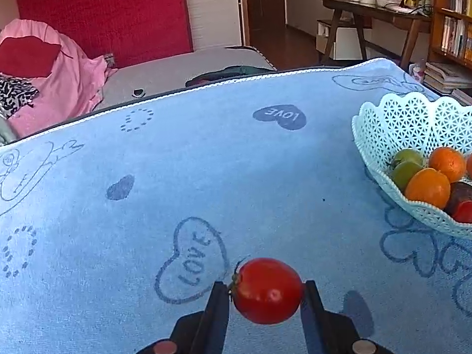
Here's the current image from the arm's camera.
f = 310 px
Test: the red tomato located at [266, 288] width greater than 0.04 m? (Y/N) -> N.
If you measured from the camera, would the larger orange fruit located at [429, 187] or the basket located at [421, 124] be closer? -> The larger orange fruit.
